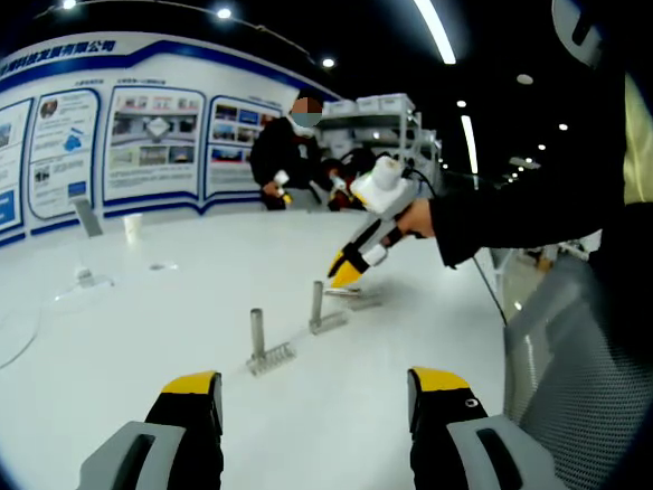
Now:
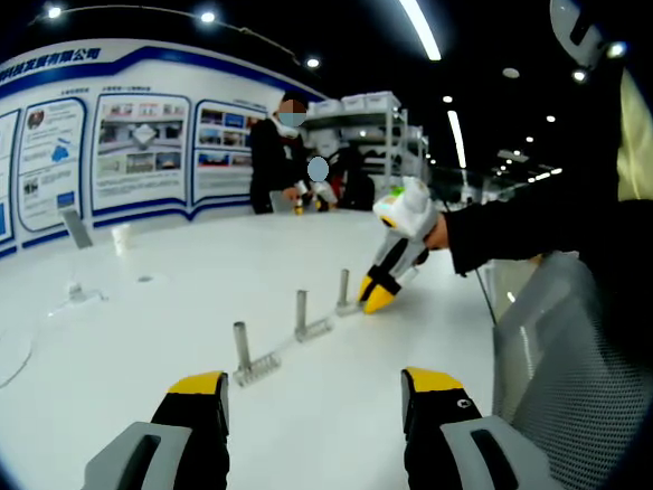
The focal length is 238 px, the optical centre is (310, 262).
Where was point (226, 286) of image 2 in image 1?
[239, 277]
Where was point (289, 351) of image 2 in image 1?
[302, 343]
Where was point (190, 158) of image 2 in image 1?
[203, 153]
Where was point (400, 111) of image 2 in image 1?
[414, 114]
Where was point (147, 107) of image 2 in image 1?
[161, 101]
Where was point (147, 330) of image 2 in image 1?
[157, 316]
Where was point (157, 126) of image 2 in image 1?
[171, 120]
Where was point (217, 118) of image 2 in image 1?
[231, 114]
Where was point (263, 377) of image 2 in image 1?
[276, 367]
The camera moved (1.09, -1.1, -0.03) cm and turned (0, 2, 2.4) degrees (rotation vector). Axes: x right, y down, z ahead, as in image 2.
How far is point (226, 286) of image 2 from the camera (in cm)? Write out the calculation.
Match in image 1: (239, 277)
Lens distortion: small
Corrected for the turn = (239, 277) rotated by (0, -2, -2.4) degrees = (231, 280)
Shift in y = 280 - 286 = -6 px, too small to triangulate
Depth by eye ≈ 41.0 cm
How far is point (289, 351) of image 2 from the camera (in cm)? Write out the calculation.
Match in image 1: (302, 343)
Lens distortion: small
Corrected for the turn = (302, 343) rotated by (0, -2, -2.4) degrees = (297, 344)
Shift in x = 297 - 289 = 8 px, too small to triangulate
Depth by eye ≈ 25.6 cm
